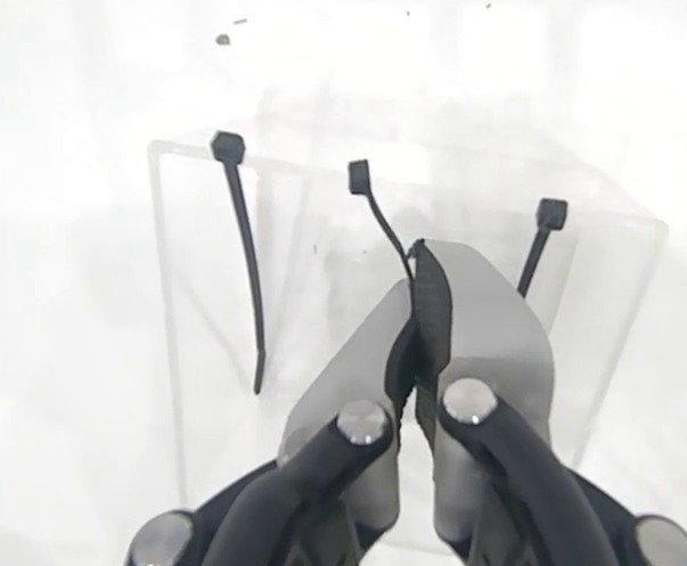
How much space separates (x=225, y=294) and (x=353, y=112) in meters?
0.065

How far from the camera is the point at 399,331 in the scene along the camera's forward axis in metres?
0.104

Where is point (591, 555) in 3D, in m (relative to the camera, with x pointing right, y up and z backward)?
(0.032, -0.035, -0.060)

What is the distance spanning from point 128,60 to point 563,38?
0.330 ft

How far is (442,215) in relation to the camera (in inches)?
5.12

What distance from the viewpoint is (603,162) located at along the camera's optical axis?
11.5cm

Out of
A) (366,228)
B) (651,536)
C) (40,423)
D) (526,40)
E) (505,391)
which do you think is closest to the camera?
(651,536)

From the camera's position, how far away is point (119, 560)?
0.746ft

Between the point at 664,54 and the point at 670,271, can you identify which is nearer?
the point at 664,54

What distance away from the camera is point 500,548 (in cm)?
7.5

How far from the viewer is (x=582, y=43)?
0.105 m

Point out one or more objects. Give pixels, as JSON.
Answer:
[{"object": "clear stand", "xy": [191, 396]}]

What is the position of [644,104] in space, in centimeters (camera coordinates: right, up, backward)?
(6.9, 4.1, -10.7)

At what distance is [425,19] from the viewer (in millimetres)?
110

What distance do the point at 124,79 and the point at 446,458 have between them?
11.5 centimetres

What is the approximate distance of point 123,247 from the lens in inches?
6.13

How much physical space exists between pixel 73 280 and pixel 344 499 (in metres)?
0.120

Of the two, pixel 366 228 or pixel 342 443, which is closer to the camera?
pixel 342 443
